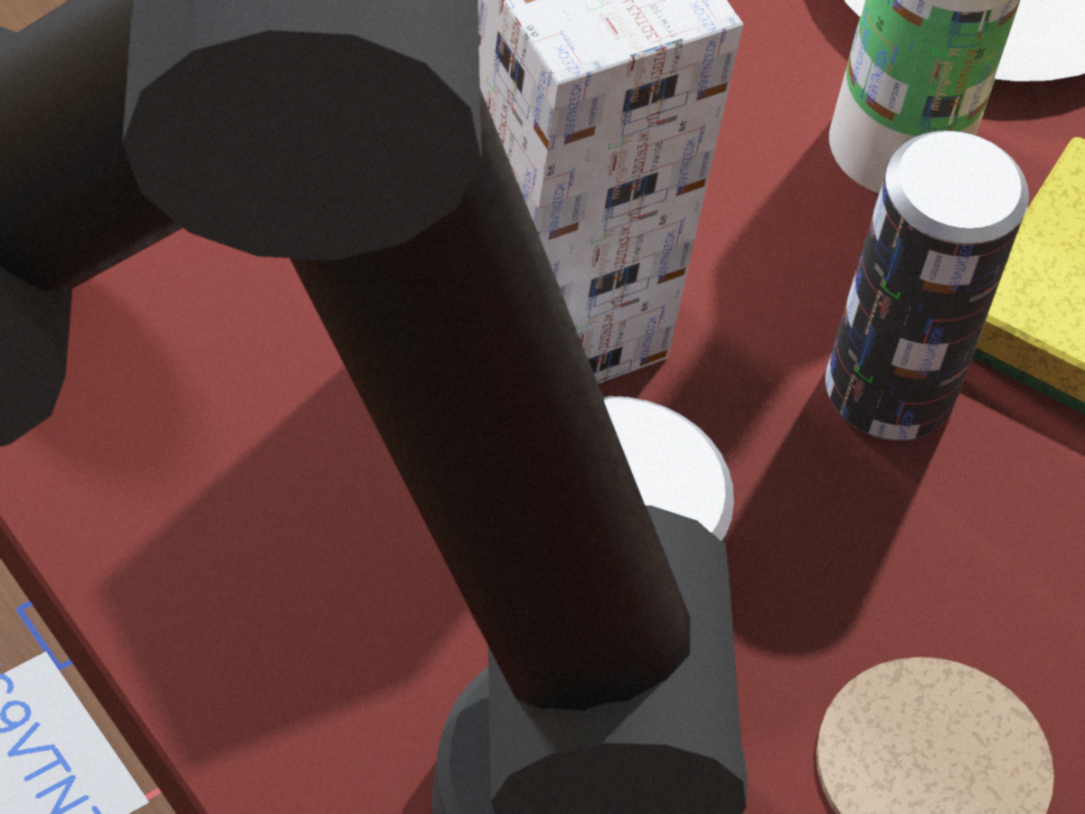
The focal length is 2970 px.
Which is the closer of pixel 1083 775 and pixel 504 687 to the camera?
pixel 504 687

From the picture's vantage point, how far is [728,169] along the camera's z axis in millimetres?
1256

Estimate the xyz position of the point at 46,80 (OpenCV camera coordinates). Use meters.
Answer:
(-0.123, -0.081, 0.736)

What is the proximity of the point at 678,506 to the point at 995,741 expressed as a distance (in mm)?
146

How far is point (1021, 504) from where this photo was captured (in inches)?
46.08

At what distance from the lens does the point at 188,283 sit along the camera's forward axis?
46.95 inches

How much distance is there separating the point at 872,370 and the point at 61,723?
842 mm

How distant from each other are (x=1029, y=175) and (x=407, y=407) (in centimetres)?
52.8

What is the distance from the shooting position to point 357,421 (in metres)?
1.162

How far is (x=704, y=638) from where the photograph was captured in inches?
38.33

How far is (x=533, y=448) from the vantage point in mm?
835

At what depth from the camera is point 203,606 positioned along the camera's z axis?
1.106 meters

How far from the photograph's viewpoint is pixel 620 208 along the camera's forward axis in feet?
3.575

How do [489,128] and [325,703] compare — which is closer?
[489,128]

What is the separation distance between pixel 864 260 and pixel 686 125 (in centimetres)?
10.0

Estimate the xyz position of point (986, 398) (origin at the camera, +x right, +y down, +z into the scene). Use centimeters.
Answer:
(17.9, -0.3, 119.9)

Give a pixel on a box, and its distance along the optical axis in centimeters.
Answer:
[612, 150], 105.7 centimeters

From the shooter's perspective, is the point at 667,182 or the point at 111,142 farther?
the point at 667,182
